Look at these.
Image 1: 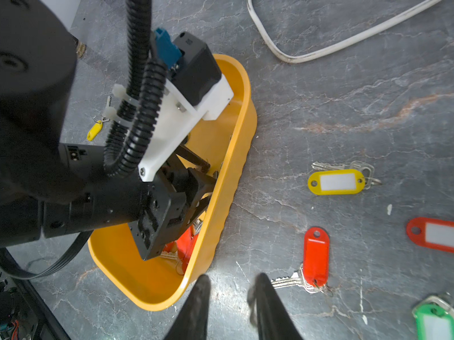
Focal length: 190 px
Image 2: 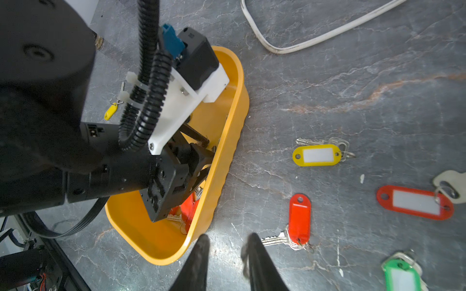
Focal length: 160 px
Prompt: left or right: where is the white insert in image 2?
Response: right

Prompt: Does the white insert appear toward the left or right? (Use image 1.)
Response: right

